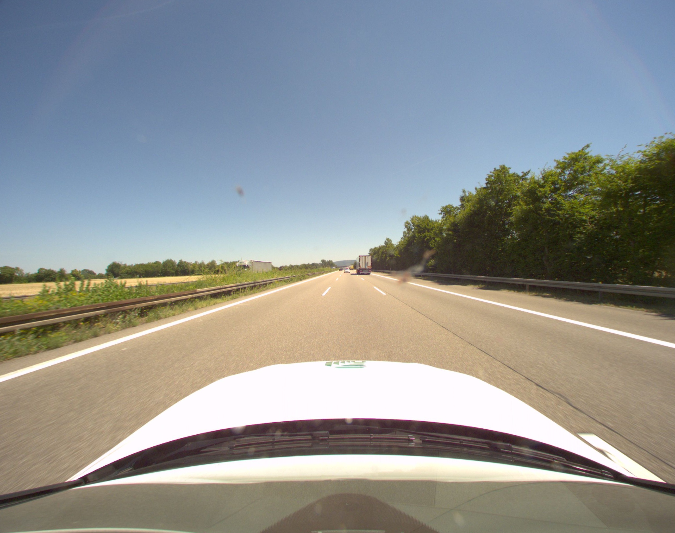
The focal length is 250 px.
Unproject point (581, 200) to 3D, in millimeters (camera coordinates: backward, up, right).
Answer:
(-12623, 3214, 11953)

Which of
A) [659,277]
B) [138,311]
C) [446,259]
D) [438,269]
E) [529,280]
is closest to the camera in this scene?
[138,311]

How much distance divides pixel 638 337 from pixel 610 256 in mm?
9236

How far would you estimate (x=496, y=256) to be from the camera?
21287 mm

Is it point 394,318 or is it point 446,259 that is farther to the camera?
point 446,259

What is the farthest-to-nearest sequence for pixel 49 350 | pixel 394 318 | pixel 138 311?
pixel 138 311 > pixel 394 318 > pixel 49 350

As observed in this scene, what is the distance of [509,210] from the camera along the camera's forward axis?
17.3 m

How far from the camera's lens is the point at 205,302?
11.1m

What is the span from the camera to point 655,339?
515 cm

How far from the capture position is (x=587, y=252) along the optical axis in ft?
42.3

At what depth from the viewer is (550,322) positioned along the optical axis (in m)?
6.58

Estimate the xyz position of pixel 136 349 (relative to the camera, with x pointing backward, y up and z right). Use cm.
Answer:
(-492, -162, -401)

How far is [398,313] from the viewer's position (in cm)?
814

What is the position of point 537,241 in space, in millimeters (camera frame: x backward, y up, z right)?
(-16642, 1561, 12856)

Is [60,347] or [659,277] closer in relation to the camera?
[60,347]

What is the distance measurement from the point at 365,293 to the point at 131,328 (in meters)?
10.6

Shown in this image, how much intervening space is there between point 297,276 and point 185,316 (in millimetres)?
23484

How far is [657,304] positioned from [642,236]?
281cm

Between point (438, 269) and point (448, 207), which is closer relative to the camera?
point (448, 207)

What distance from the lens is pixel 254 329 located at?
21.0ft

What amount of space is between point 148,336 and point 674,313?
46.9 feet

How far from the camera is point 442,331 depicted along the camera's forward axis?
585cm

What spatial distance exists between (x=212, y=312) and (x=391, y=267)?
60776 mm
